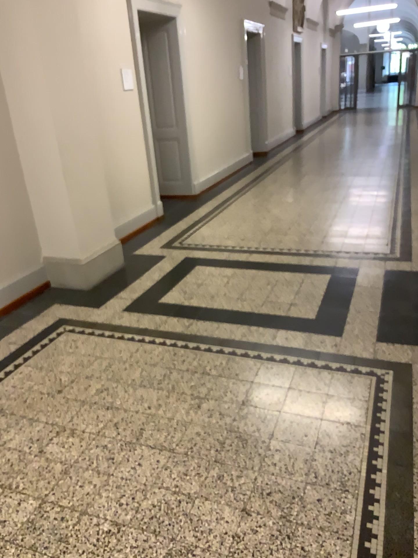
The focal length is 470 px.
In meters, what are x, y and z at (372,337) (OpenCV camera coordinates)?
(1.01, 0.38, 2.93)

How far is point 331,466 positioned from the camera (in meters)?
1.98

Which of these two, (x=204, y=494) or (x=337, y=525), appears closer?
(x=337, y=525)

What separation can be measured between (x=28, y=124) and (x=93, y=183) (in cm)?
68

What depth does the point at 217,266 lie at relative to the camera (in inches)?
168

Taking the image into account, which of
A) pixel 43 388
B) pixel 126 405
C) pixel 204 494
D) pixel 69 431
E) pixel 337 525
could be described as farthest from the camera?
pixel 43 388

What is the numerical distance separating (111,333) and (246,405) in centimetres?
123

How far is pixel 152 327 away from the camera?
3.27 m

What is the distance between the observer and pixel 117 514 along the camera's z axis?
1.84m

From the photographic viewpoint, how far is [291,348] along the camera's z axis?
2.88 metres

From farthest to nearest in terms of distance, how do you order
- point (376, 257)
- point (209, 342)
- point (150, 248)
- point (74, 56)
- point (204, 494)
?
1. point (150, 248)
2. point (376, 257)
3. point (74, 56)
4. point (209, 342)
5. point (204, 494)

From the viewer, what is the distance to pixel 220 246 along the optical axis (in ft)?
15.6

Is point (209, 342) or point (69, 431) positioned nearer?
point (69, 431)

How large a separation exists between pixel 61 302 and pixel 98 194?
3.24 feet

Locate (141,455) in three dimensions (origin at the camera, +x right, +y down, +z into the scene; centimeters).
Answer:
(-31, 81, 212)

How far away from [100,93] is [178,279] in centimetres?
181

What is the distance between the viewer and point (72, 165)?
3.76 metres

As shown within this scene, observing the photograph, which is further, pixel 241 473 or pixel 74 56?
pixel 74 56

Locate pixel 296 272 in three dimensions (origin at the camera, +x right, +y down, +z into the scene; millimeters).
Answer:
(738, -42, 4008)

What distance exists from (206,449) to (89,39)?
342cm

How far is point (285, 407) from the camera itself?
2.37 meters

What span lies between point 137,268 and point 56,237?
2.61ft

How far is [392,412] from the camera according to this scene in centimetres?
226
